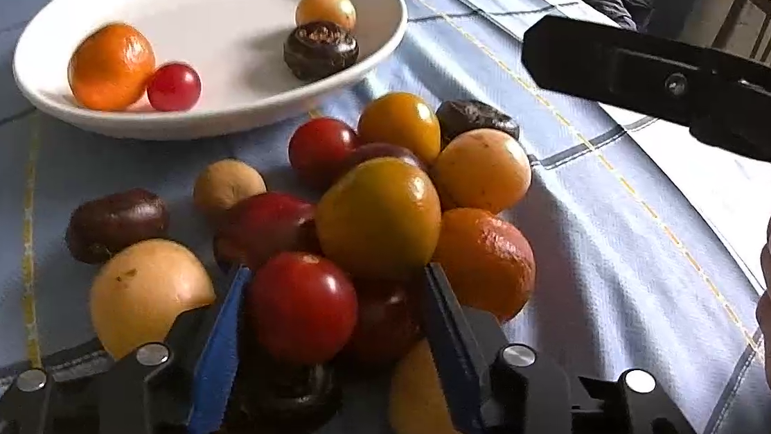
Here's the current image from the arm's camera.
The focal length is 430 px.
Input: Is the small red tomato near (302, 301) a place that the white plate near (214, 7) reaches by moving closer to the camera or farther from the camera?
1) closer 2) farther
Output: 1
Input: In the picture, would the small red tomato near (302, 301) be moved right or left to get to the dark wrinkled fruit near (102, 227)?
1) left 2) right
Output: 1
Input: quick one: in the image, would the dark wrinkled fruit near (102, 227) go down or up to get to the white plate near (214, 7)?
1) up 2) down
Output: 1
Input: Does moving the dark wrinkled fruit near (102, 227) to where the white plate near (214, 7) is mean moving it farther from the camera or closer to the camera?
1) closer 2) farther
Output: 2
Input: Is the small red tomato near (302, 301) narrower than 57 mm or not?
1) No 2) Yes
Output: 2
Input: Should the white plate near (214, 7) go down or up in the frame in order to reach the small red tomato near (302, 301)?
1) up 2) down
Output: 2
